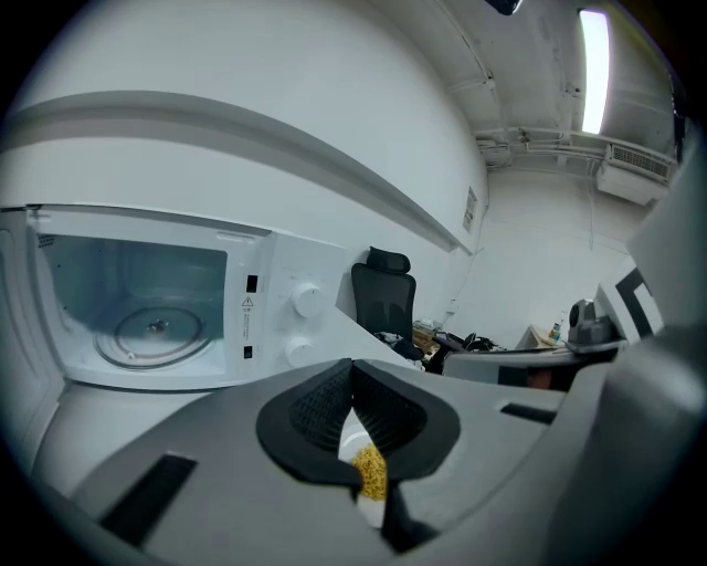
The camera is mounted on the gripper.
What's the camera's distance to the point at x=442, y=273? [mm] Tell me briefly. 2075 millimeters from the camera.
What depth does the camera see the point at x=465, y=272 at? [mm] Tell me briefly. Roughly 2445 millimeters from the viewpoint.
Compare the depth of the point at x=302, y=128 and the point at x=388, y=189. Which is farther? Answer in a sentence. The point at x=388, y=189 is the farther one.
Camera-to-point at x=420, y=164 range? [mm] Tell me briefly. Somewhere near 1069 millimeters.
